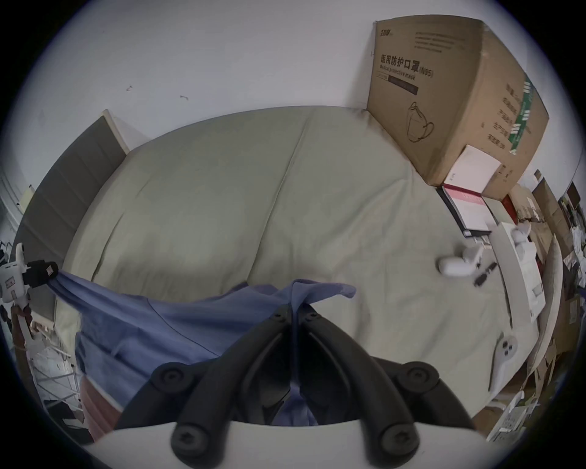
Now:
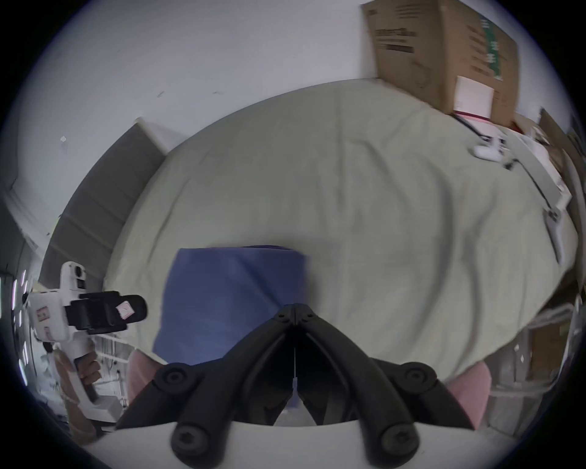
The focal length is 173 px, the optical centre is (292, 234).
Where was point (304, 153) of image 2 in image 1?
[218, 238]
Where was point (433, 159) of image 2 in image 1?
[375, 285]
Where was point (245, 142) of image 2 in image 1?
[178, 187]
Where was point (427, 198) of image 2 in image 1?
hidden
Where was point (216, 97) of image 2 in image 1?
[183, 102]
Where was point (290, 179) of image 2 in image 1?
[193, 278]
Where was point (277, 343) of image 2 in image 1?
on the gripper
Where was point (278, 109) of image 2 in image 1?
[232, 138]
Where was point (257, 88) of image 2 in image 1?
[226, 98]
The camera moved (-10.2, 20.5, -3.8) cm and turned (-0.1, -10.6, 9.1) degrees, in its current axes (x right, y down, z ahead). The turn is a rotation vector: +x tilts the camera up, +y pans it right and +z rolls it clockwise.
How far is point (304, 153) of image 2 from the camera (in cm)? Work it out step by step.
In image 1: (218, 238)
Lens distortion: too large to triangulate
Estimated depth ≈ 35.7 cm
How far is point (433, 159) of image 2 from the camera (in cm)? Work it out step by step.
In image 1: (375, 285)
Lens distortion: too large to triangulate
Estimated depth ≈ 24.9 cm
